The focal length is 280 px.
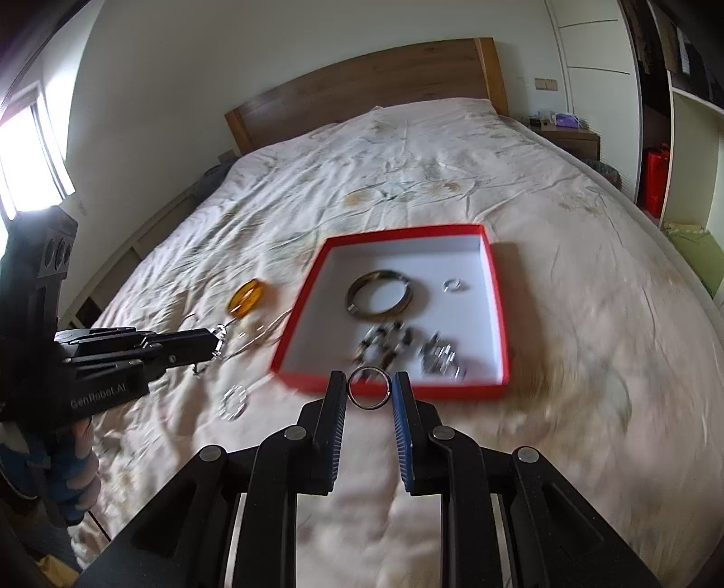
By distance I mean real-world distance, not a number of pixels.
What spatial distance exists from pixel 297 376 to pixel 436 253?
8.87 inches

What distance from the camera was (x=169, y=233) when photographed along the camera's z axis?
156.1 cm

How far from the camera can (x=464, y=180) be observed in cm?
48.5

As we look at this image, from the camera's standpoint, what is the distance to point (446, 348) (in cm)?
24.9

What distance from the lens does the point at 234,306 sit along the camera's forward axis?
0.40 meters

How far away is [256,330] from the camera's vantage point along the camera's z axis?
1.148 feet

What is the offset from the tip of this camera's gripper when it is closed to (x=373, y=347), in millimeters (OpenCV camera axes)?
(3, 1, 141)

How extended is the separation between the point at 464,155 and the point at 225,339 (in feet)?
2.26

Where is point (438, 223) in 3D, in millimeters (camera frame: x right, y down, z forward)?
(101, -124, 386)

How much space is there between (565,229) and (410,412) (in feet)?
1.12

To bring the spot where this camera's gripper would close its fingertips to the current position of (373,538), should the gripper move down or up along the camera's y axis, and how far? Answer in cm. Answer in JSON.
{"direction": "down", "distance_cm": 12.5}

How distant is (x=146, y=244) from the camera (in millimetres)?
1388

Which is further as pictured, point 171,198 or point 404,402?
point 171,198

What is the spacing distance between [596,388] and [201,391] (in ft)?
1.42

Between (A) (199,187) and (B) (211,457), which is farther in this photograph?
(A) (199,187)

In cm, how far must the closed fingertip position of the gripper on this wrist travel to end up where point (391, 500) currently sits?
11.1

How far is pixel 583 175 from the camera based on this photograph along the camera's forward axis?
398 millimetres

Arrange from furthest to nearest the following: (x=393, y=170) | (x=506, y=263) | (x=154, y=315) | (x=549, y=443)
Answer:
(x=393, y=170)
(x=154, y=315)
(x=506, y=263)
(x=549, y=443)

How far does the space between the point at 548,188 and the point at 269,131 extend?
74.11 inches

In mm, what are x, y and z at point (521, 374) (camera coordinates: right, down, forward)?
(127, 55, 203)

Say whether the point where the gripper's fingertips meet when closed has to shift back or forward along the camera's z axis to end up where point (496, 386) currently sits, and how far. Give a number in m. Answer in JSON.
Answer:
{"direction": "forward", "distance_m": 0.052}

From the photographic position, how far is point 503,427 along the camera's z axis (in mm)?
182

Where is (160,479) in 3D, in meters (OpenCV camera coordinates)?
(-0.241, 0.197, 0.207)

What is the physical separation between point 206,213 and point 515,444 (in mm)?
1290

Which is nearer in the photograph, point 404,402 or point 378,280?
point 404,402

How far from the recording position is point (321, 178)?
750mm

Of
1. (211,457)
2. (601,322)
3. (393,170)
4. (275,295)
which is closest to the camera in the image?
(211,457)
